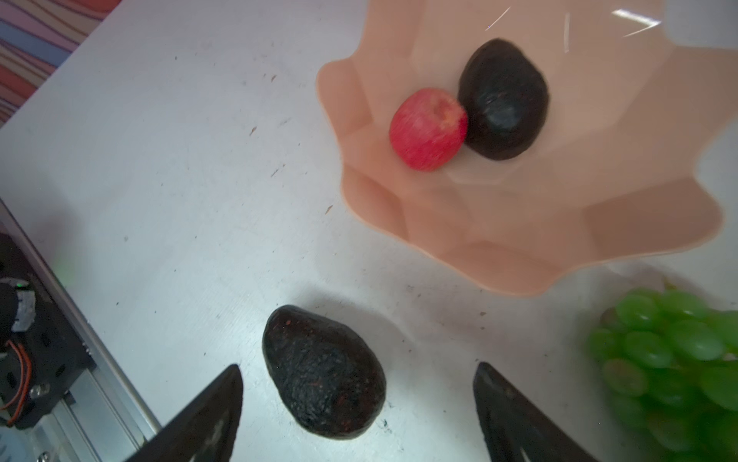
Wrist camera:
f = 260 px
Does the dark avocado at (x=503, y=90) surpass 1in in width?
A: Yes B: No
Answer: A
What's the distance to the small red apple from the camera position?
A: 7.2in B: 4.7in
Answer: A
